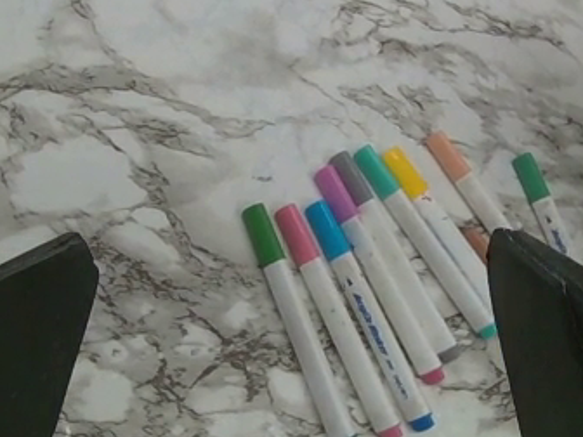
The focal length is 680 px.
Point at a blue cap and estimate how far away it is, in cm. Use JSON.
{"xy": [321, 221], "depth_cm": 34.6}
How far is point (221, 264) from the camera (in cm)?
32.3
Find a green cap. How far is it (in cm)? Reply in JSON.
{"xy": [255, 217], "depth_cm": 33.1}
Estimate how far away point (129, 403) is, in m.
0.282
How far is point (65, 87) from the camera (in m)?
0.328
